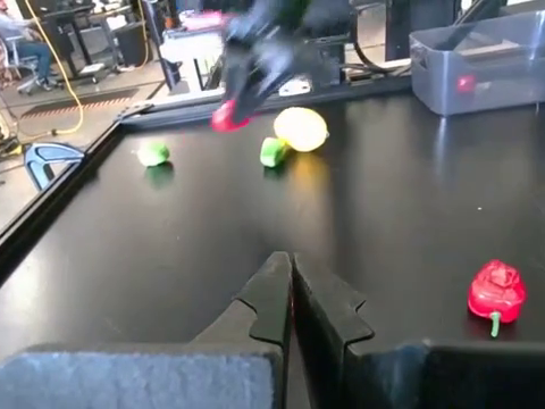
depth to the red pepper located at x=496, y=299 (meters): 0.210
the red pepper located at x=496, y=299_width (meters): 0.034
